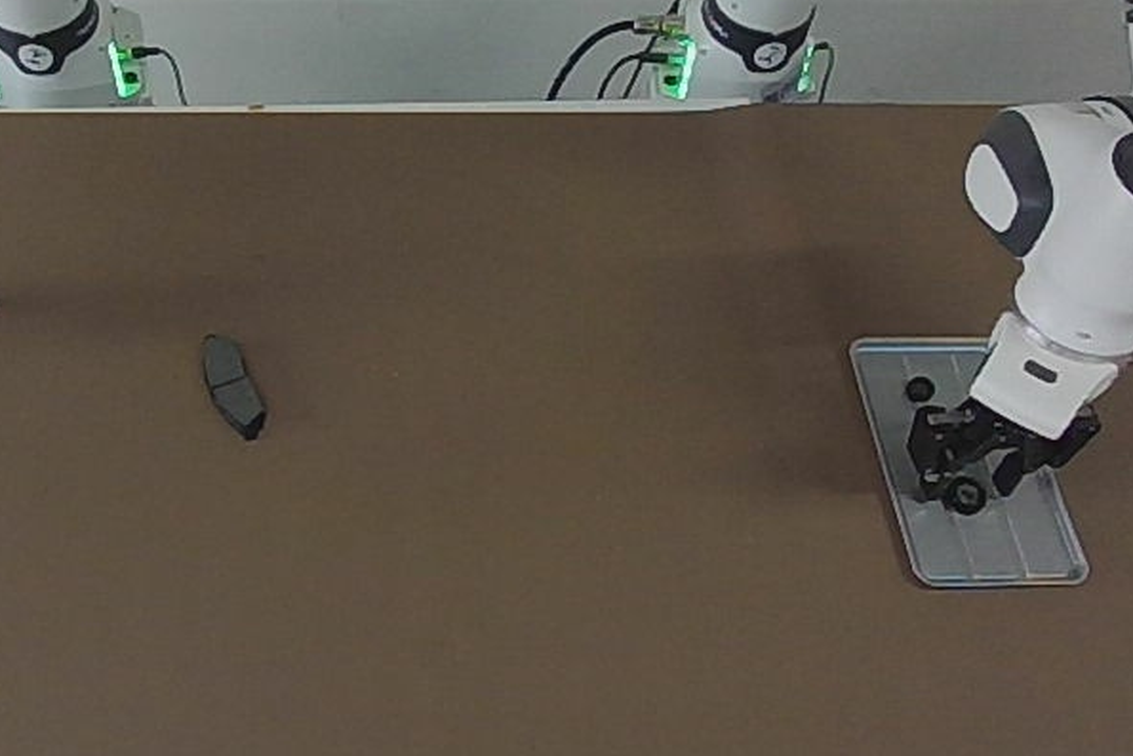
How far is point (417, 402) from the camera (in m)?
1.033
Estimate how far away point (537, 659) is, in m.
0.898
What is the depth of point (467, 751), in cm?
85.7
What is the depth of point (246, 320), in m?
1.084
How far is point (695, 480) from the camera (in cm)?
99.3
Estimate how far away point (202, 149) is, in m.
1.212
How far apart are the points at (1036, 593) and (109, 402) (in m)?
0.786
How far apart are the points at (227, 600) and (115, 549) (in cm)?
10.4
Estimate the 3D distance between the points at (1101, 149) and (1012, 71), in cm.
151.8
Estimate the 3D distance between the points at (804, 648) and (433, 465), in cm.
32.8
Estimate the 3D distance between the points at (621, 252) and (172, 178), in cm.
45.7
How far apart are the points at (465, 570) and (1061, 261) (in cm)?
48.3
